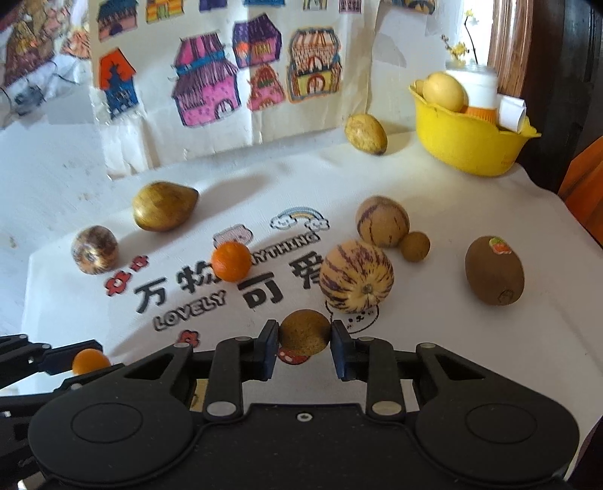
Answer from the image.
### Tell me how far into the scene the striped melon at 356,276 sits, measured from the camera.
Looks like 18.2 centimetres.

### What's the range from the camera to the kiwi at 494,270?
It's about 19.0 centimetres away.

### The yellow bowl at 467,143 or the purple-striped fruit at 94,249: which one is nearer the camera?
The purple-striped fruit, I think.

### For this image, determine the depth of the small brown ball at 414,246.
It's roughly 23.6 centimetres from the lens.

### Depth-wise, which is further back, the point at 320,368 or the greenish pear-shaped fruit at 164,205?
That would be the greenish pear-shaped fruit at 164,205.

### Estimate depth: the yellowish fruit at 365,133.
I'd estimate 36.6 centimetres.

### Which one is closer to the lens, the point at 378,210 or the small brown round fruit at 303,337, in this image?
The small brown round fruit at 303,337 is closer.

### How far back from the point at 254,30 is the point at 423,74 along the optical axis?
Around 14.0 centimetres deeper.

